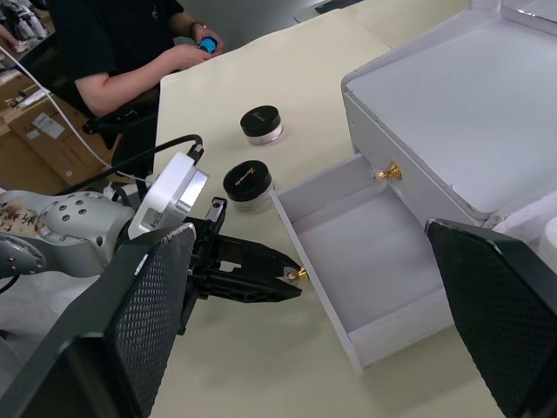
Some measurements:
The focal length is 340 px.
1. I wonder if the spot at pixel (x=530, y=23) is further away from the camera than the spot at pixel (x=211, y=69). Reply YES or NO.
NO.
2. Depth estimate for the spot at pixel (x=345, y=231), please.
12.1 in.
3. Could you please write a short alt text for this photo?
A robotic gripper holds the knob of an open white drawer on a cream-coloured table.
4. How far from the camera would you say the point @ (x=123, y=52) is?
36.0 in.
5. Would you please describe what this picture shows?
A black robotic gripper is at the gold knob of an open, empty white drawer, with two black-lidded jars nearby on the table and a person in dark clothing in the background.
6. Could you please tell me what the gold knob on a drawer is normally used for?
Pulling the drawer open or pushing it shut.
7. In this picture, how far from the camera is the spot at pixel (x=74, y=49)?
33.6 in.
